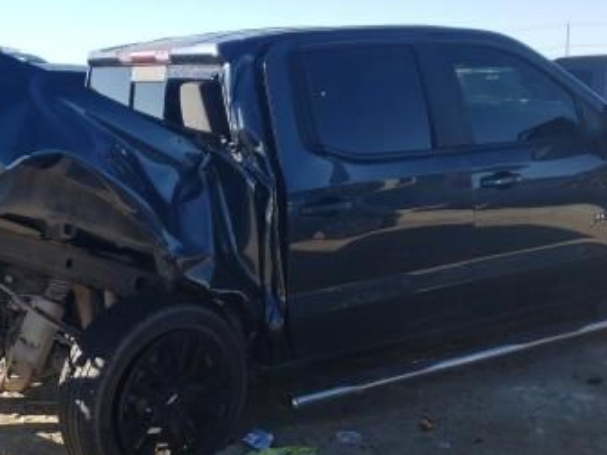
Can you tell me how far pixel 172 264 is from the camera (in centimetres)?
393

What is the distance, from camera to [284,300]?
421cm

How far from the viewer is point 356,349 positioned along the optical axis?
15.0 ft

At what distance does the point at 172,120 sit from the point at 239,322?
3.38 feet

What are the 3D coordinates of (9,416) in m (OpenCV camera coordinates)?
(-1.58, 1.02, 4.73)

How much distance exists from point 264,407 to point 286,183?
1464mm

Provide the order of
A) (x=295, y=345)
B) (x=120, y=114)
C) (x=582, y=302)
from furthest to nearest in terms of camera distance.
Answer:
(x=582, y=302), (x=295, y=345), (x=120, y=114)

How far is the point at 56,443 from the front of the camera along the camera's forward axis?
440 centimetres

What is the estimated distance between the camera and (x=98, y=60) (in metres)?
4.99

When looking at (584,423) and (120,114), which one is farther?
(584,423)

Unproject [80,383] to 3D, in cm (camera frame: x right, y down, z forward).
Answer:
(-93, 65, 371)

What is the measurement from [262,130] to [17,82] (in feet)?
3.75

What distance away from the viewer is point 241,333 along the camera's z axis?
4253 mm

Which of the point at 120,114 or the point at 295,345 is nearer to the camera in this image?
the point at 120,114

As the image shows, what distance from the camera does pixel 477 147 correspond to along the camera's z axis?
482 centimetres

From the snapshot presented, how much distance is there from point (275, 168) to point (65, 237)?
979 mm

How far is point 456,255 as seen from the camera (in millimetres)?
4754

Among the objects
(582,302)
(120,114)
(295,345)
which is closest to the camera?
(120,114)

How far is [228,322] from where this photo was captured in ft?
13.8

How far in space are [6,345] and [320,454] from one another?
5.16ft

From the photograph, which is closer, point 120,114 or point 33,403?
point 120,114

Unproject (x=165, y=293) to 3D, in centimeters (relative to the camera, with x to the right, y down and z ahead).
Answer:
(-62, 29, 401)

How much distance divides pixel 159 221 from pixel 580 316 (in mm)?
2878
